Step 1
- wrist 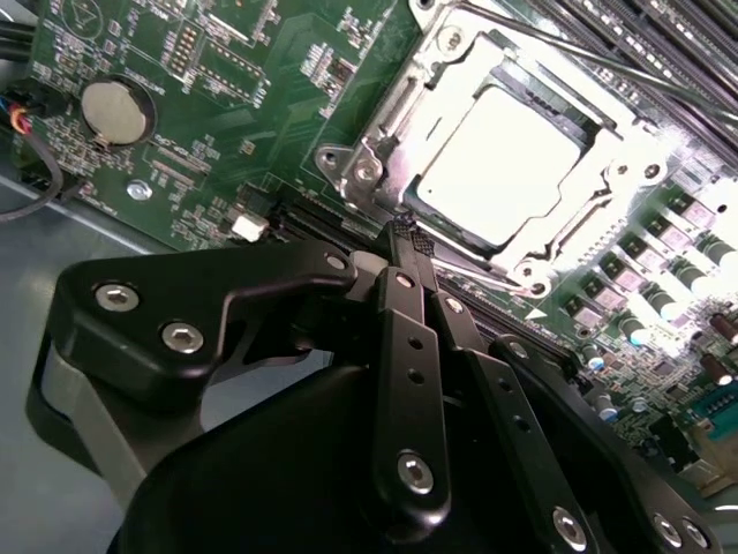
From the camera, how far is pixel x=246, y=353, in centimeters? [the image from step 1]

10.2

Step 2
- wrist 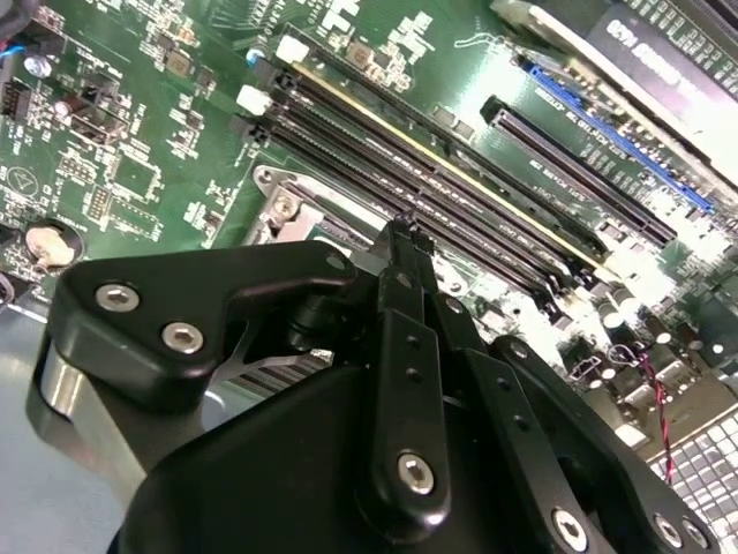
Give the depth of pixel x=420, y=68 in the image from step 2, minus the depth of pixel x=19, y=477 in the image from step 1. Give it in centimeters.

-6.4

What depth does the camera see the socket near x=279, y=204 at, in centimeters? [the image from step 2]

18.1

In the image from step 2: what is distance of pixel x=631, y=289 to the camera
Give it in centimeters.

20.1

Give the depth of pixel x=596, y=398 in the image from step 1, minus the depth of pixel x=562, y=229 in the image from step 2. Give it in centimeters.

2.9

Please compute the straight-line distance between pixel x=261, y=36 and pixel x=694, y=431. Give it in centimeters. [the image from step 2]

23.6

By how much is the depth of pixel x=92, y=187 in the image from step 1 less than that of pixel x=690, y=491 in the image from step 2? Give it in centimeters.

2.6

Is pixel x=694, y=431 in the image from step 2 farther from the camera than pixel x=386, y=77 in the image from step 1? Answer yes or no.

yes

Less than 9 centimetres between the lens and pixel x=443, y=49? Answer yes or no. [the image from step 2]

no

